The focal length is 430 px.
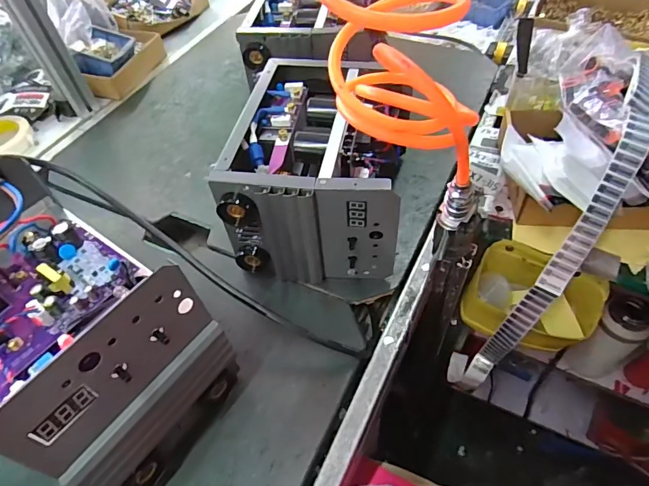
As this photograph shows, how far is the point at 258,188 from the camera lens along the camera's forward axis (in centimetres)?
41.9

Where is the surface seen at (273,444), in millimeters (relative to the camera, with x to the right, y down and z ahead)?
(-49, 191, 410)

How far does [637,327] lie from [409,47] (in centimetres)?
77.2

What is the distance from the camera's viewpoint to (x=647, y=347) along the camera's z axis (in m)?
0.82

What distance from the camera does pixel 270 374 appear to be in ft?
1.49

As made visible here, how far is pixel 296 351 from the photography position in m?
0.47

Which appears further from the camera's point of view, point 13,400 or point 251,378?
point 251,378

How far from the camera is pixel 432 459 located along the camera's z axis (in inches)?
42.54

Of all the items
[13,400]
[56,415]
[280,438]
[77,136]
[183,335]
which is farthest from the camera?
[77,136]

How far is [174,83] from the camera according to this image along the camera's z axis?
821mm

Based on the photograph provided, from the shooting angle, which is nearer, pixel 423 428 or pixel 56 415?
pixel 56 415

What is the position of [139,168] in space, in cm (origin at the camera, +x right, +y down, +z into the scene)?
(-28.9, -11.6, 67.3)

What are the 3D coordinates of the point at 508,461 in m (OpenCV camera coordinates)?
(0.453, 0.540, 1.063)

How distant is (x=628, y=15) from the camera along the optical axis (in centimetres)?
80.5

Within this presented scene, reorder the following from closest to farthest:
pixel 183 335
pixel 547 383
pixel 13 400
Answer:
pixel 13 400 < pixel 183 335 < pixel 547 383

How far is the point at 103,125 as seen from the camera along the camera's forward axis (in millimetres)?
757

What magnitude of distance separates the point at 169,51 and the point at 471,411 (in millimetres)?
1100

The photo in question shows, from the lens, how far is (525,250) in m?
0.54

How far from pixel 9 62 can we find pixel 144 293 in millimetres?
770

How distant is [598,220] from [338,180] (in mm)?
291

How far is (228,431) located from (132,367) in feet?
0.48

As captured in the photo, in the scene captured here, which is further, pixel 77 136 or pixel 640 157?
pixel 77 136

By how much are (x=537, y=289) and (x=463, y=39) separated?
0.73m
